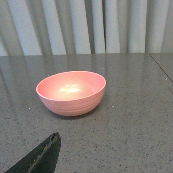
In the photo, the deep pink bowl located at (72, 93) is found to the left of the gripper.
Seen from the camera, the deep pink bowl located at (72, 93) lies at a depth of 392 mm.
